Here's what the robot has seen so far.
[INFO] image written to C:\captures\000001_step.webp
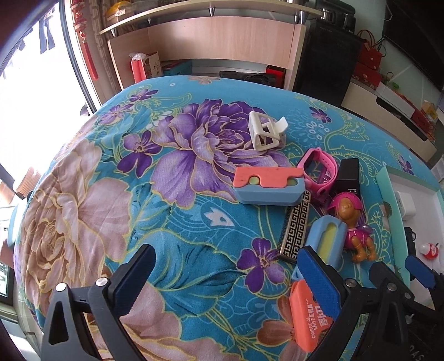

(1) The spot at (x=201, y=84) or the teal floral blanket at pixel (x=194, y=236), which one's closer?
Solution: The teal floral blanket at pixel (x=194, y=236).
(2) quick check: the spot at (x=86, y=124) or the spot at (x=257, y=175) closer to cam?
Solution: The spot at (x=257, y=175).
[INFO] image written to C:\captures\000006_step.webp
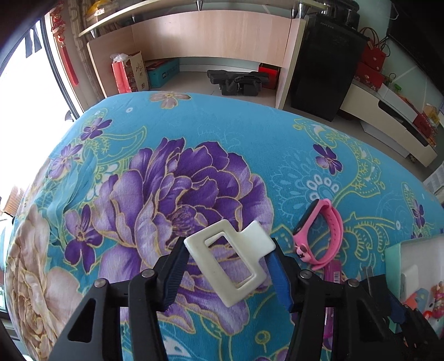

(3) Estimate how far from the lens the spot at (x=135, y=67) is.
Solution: Approx. 78.4 cm.
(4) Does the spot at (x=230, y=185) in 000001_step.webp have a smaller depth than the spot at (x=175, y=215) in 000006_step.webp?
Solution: No.
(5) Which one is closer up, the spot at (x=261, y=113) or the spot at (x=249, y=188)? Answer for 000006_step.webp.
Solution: The spot at (x=249, y=188).
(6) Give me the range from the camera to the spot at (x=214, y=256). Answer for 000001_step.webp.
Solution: Approx. 14.4 cm.
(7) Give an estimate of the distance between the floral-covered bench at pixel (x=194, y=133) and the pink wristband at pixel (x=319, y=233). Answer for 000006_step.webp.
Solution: Approx. 18.7 cm.
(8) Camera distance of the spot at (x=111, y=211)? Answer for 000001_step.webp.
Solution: Approx. 16.2 cm.
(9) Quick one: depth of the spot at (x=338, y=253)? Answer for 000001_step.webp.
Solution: Approx. 12.3 cm.
